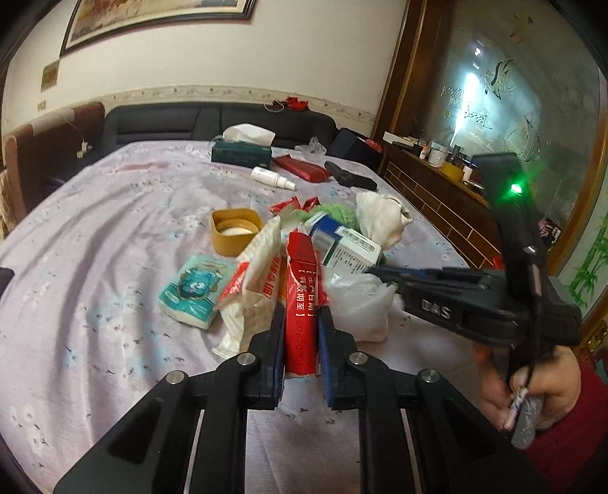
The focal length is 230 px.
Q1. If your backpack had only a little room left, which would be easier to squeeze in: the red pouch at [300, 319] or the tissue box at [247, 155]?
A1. the red pouch

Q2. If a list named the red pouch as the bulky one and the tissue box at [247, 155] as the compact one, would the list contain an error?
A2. yes

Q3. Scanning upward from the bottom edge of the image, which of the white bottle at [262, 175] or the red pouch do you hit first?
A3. the red pouch

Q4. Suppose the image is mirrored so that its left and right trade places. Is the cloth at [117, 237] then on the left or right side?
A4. right

